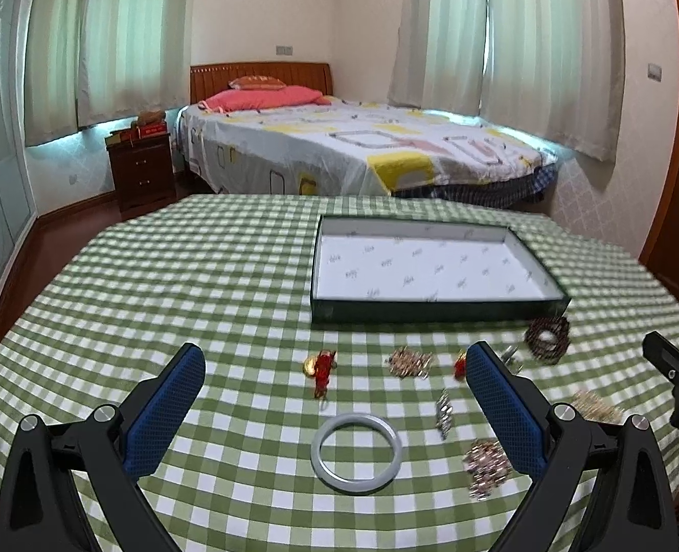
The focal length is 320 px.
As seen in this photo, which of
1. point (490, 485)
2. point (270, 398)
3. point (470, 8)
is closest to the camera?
point (490, 485)

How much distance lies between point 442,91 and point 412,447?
6.927ft

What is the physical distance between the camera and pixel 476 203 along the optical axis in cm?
102.0

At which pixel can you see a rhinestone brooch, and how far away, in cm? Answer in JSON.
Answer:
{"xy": [487, 465], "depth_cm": 19.4}

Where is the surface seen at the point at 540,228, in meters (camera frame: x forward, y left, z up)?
(0.622, -0.471, 0.104)

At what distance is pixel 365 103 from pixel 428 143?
5.826 ft

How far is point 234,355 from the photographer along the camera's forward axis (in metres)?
0.29

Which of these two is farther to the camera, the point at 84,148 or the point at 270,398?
the point at 84,148

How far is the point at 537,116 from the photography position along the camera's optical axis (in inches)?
51.88

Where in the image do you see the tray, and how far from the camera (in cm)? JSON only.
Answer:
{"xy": [430, 309], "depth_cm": 32.2}

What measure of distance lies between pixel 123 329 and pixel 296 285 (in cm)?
22.1

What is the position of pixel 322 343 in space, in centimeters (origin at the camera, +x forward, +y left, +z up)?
(31.0, 1.6, -6.7)

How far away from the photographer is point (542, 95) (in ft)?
4.06

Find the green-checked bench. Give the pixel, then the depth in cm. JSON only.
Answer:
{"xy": [213, 286], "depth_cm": 37.7}

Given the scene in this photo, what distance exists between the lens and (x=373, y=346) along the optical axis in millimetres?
310

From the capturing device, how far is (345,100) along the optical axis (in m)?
2.58

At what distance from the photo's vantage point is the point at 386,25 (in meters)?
1.91

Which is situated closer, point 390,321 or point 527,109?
point 390,321

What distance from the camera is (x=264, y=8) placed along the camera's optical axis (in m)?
1.91

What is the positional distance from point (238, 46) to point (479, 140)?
211.0 centimetres
